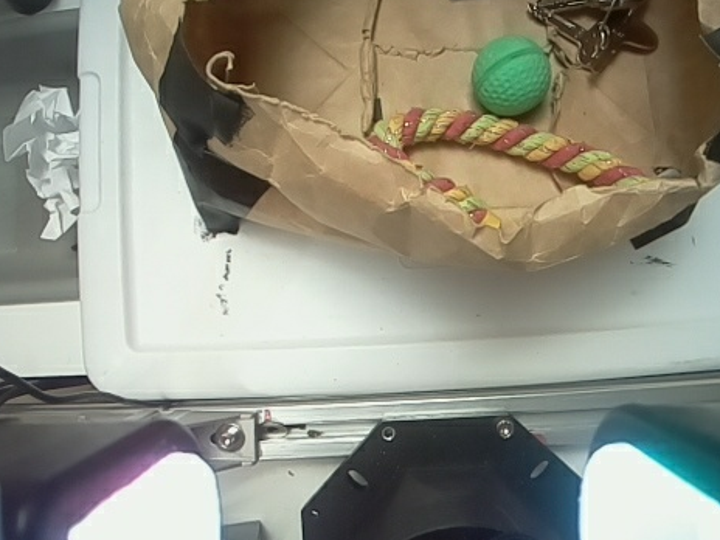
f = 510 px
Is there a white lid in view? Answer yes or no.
yes
